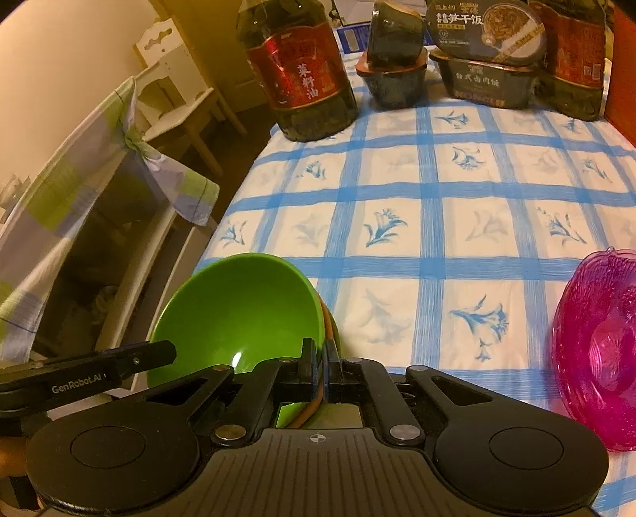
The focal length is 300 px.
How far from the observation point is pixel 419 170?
0.37 m

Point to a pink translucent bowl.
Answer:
(596, 350)

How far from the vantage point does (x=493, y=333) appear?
236 mm

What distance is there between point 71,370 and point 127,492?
0.12m

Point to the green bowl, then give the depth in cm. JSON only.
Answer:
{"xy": [239, 314], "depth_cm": 23.0}

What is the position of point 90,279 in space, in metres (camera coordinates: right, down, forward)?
(-0.849, 0.018, 0.871)

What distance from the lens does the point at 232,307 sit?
0.23 m

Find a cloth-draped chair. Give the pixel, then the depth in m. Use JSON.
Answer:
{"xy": [80, 199], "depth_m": 0.505}

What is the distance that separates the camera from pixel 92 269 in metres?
0.86

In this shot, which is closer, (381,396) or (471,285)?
(381,396)

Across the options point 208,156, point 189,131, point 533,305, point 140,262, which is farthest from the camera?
point 208,156

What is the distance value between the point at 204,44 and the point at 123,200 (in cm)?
110.1

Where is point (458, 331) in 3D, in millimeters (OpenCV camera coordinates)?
(130, 52, 251)

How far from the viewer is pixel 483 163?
34.1 cm

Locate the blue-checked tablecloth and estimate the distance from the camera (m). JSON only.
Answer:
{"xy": [437, 199], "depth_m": 0.336}

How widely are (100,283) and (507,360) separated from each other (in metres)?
1.18

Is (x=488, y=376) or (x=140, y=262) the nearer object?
(x=488, y=376)

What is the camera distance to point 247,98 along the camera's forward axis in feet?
5.91

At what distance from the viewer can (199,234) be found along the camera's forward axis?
0.88 meters

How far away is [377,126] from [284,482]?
20.36 inches

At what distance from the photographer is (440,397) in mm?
70
